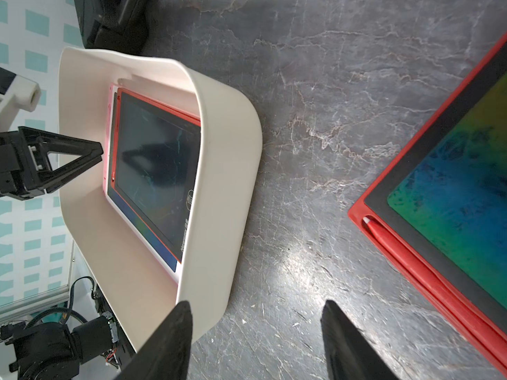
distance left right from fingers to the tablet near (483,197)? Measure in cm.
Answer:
right 11.7 centimeters
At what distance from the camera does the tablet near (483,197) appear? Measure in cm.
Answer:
12.1 centimeters
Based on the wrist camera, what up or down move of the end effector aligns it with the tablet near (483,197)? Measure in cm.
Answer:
up 3.0 centimeters
